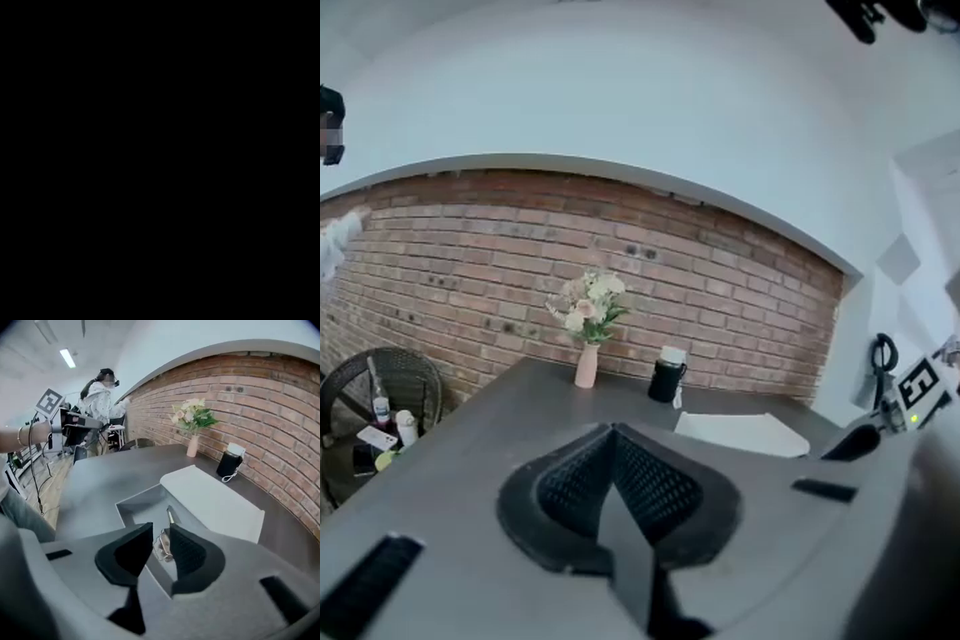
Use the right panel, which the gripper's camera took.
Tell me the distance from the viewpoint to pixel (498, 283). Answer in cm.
61.7cm
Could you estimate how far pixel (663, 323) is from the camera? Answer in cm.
73.1cm
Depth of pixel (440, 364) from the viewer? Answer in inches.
23.5in
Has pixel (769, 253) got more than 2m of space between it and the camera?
no
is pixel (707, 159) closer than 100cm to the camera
yes
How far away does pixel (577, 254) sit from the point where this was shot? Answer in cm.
65.6cm
